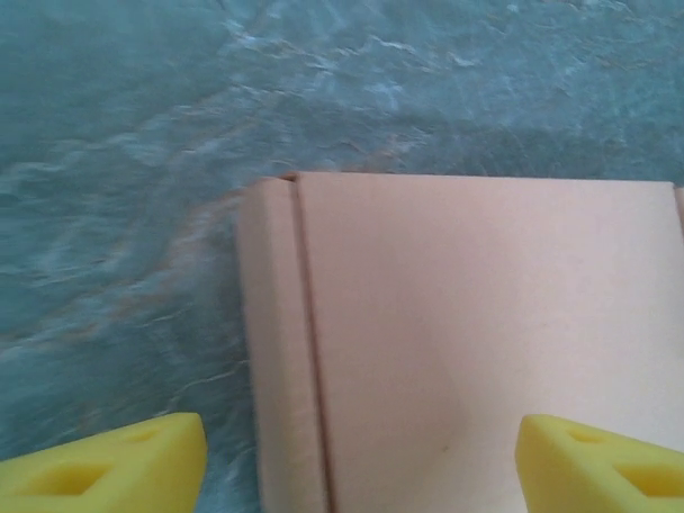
Locate the paper box and estimate the distance from the camera (cm).
[473, 338], 10.7 cm

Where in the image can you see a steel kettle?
There isn't a steel kettle in this view.

